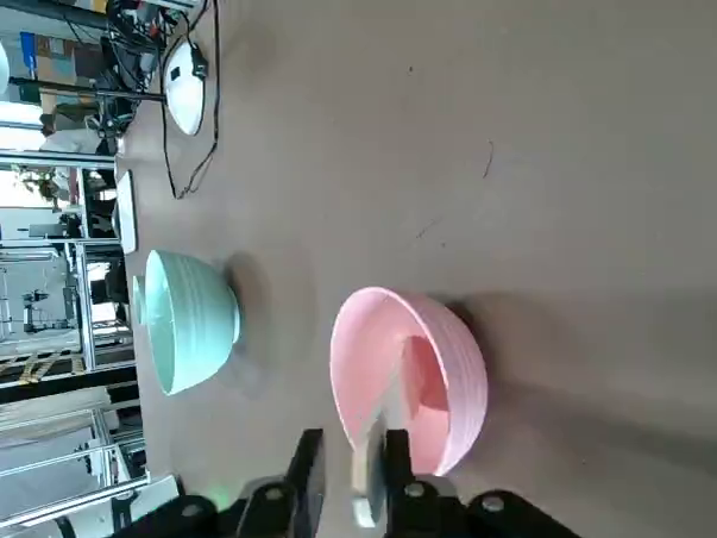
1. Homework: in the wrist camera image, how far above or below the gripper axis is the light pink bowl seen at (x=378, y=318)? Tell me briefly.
The light pink bowl is 17 mm up.
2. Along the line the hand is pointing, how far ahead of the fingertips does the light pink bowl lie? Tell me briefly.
Estimated 152 mm.
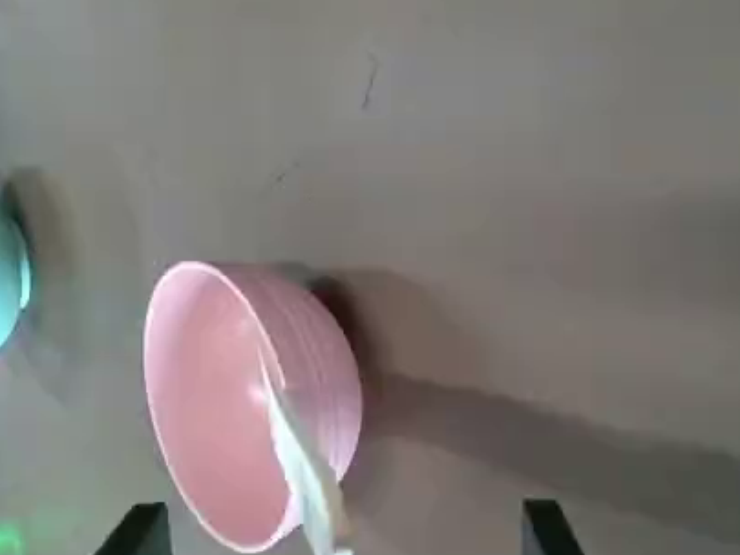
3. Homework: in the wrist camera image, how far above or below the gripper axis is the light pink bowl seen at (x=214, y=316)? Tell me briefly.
The light pink bowl is 11 mm up.
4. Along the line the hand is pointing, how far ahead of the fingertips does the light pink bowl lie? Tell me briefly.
Estimated 170 mm.
